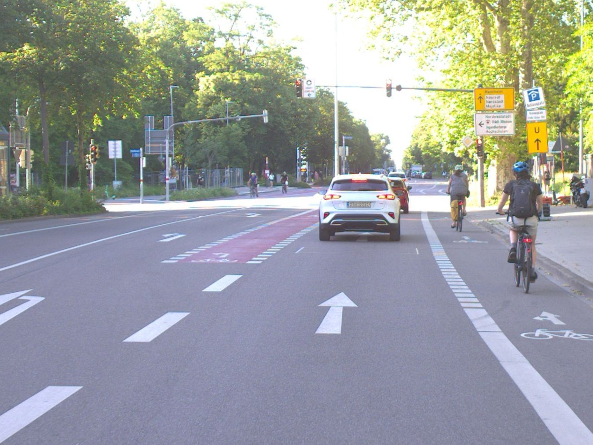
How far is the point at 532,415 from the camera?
10.1 metres

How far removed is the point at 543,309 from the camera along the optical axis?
1803cm

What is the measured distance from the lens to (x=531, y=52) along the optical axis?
2758 inches

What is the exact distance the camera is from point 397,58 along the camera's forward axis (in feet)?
235

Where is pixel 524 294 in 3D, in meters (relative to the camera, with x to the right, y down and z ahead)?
(3.00, 0.94, 19.94)

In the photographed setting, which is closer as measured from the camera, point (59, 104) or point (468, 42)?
point (59, 104)

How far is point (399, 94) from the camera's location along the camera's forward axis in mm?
69531

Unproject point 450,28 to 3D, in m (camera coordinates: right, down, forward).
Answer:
(7.55, -9.48, 74.42)

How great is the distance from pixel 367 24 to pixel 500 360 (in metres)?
59.6

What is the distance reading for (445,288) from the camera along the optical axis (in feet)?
68.8

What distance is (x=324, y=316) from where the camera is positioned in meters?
16.8

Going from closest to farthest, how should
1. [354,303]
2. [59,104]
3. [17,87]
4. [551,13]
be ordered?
[354,303] < [17,87] < [59,104] < [551,13]

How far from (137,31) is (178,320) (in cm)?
4556

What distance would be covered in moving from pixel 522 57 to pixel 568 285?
49520 mm

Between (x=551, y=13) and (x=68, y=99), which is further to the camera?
(x=551, y=13)

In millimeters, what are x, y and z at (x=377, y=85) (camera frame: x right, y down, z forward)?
(3742, -6241, 69971)

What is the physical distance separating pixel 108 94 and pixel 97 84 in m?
0.61

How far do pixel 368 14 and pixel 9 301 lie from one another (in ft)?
175

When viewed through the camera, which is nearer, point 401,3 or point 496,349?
point 496,349

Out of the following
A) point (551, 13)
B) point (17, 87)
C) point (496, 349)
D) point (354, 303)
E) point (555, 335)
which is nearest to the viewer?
point (496, 349)

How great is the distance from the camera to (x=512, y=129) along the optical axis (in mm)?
68970

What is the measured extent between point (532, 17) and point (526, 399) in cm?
5866

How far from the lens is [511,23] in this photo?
72478 millimetres
